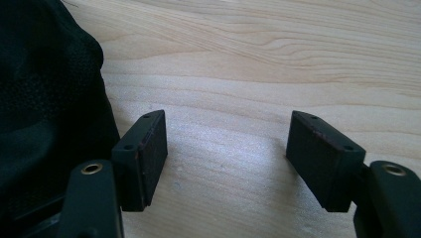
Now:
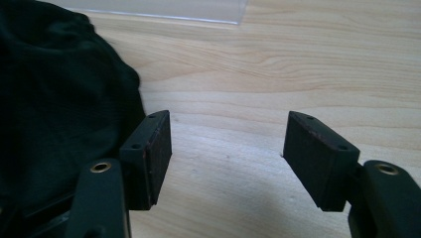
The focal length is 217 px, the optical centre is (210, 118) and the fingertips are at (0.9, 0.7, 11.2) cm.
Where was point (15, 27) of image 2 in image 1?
out of view
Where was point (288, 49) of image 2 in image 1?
[299, 30]
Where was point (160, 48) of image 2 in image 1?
[138, 18]
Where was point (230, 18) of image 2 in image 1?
out of view
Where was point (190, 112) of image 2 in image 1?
[173, 103]
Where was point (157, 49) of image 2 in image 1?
[134, 19]
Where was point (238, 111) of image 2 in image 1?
[237, 105]
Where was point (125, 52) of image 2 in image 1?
[91, 19]
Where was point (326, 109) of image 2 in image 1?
[346, 108]
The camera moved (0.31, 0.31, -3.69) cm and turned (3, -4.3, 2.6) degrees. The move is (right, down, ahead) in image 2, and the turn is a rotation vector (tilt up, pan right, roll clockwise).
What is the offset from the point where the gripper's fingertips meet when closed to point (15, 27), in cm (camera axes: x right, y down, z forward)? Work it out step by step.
In image 1: out of view, so can't triangulate
Estimated depth ≈ 14.0 cm
Right of the camera ≈ -12.7 cm
Down from the camera ≈ -6.0 cm
From the fingertips = (right, down, depth) - fingertips = (-12.7, -6.0, 14.0) - (0.9, 0.7, 11.2) = (-13.6, -6.7, 2.8) cm
Between the fingers? no
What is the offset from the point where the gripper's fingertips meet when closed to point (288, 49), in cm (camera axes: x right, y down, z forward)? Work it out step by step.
In image 1: (299, 30)
Lens distortion: small
With the camera's turn undone = (299, 30) rotated by (-3, 4.3, -2.6) degrees = (313, 36)
Disparity in x = 313 - 288 = 25 px
Pixels from centre = 313 - 210 = 103 px
Depth = (focal length · move right - pixels from centre · move ahead) / disparity = (217 · 0.31 - 103 · (-3.69)) / 25 = (67.27 - (-380.07)) / 25 = 447.34 / 25 = 17.9 cm
Right of the camera = (x - centre x) · depth / focal length = (288 - 210) · 17.9 / 217 = 6.4 cm
Down from the camera = (y - centre y) · depth / focal length = (49 - 118) · 17.9 / 217 = -5.7 cm
From the fingertips = (right, down, depth) - fingertips = (6.4, -5.7, 17.9) - (0.9, 0.7, 11.2) = (5.5, -6.4, 6.7) cm
Between the fingers? no
